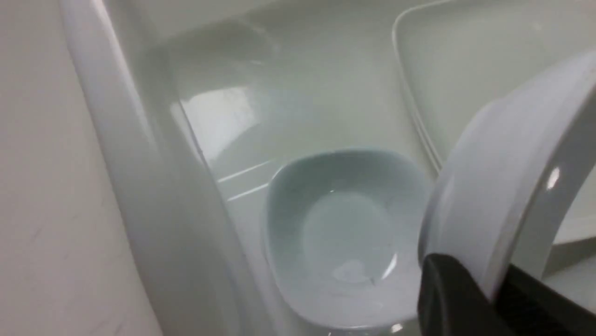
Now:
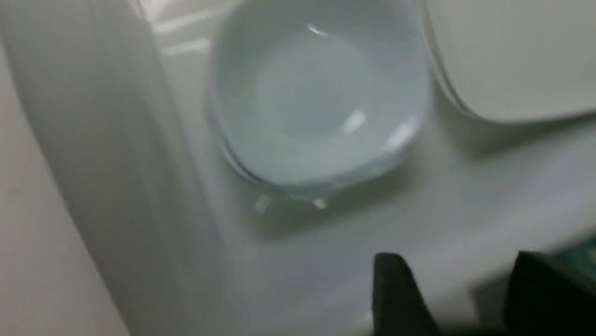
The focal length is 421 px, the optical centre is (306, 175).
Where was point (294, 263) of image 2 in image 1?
out of view
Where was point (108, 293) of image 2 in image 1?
out of view
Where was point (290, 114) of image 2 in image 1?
[325, 242]
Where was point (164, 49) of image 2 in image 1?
[226, 198]
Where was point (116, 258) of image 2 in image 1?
out of view
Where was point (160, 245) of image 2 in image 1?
out of view
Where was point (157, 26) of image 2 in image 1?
[222, 182]
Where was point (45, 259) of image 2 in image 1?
out of view
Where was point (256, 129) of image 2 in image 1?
[297, 257]
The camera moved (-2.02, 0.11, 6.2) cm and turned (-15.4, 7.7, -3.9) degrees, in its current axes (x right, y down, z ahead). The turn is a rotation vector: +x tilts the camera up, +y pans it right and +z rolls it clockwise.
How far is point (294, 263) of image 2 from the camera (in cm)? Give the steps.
Match in image 1: out of view, so can't triangulate
Depth by eye ≈ 28.5 cm
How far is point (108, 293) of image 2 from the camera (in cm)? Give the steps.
Match in image 1: out of view, so can't triangulate
Depth by eye ≈ 26.6 cm
